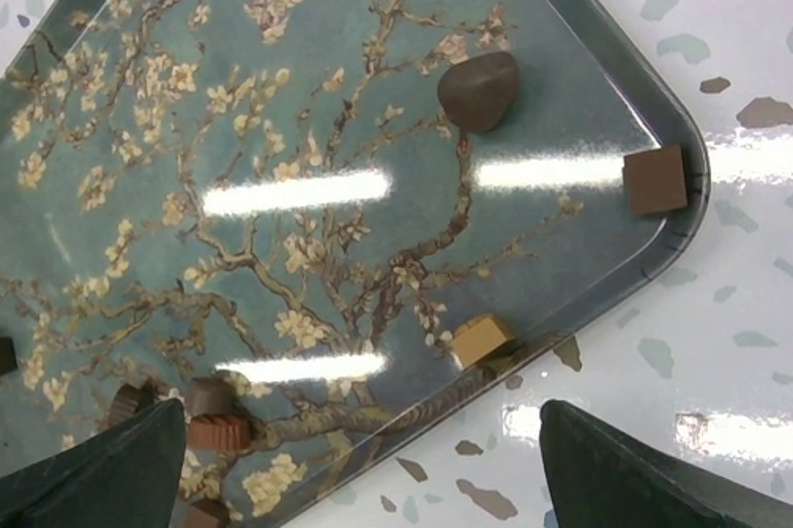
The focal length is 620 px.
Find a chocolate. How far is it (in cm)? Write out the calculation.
Position in the image: (478, 87)
Edges: (443, 107), (519, 81)
Apparent span = √((519 − 443)² + (107 − 81)²) = 80 px
Physical span ≈ 3.2 cm
Depth = focal length × physical span ÷ apparent span = 620 × 3.2 ÷ 80 = 24.8 cm
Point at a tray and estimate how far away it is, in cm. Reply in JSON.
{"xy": [213, 177], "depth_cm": 32.7}
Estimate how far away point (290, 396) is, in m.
0.326
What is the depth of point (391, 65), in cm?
28.4
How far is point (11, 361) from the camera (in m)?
0.402
